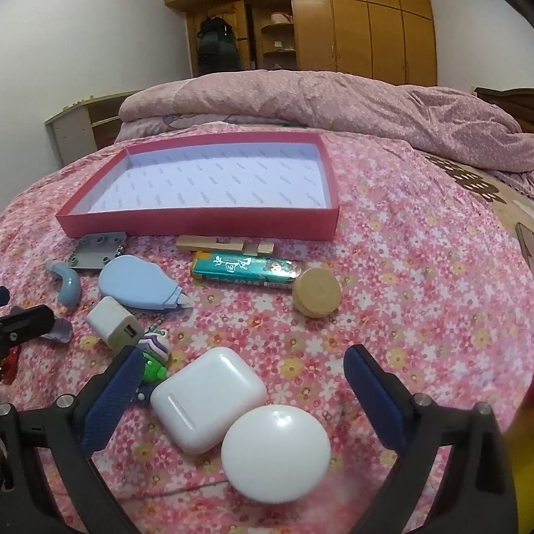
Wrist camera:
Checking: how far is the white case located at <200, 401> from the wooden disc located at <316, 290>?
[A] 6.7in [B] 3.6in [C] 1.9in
[B]
